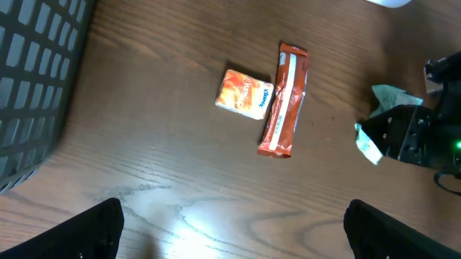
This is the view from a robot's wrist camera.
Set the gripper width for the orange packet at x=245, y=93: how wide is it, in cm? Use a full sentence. For the orange packet at x=245, y=93, the width is 7.5 cm.
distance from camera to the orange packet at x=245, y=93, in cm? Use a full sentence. Relative to the camera, the orange packet at x=245, y=93 sits at a depth of 33.3 cm.
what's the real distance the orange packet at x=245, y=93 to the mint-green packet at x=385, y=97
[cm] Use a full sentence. The distance of the orange packet at x=245, y=93 from the mint-green packet at x=385, y=97 is about 23.5 cm.
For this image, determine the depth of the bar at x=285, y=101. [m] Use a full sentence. In this image, the depth of the bar at x=285, y=101 is roughly 0.346 m.
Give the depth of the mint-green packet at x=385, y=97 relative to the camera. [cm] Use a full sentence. In camera coordinates, the mint-green packet at x=385, y=97 has a depth of 37.7 cm.
